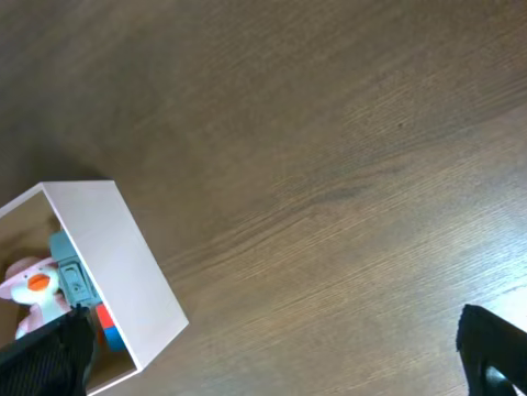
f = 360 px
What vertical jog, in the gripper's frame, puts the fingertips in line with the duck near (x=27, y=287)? Down 177 millimetres.
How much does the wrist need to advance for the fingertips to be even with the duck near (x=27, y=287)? Approx. 233 millimetres.
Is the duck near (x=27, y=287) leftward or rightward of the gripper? Left.
